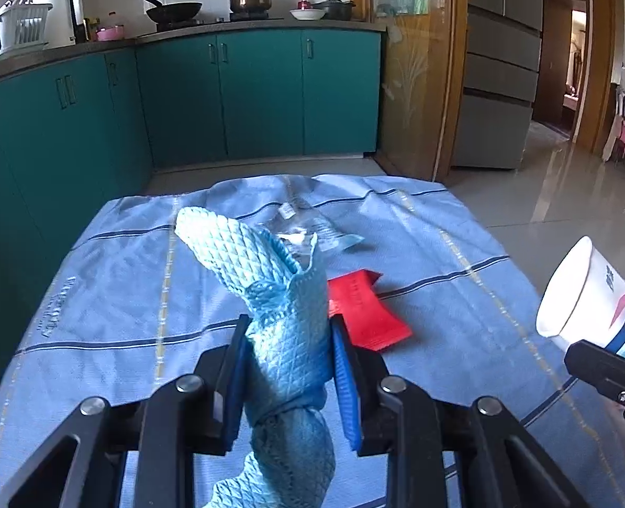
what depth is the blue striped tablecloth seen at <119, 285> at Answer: 29.1 centimetres
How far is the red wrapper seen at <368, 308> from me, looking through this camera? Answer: 24.2 centimetres
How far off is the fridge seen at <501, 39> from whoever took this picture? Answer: 129.2 centimetres
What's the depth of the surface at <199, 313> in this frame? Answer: 27.1 centimetres
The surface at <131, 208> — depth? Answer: 39.1 centimetres
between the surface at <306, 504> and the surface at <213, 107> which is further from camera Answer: The surface at <213, 107>
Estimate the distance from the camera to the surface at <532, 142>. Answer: 265.0 centimetres
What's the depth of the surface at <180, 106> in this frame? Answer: 144.8 centimetres
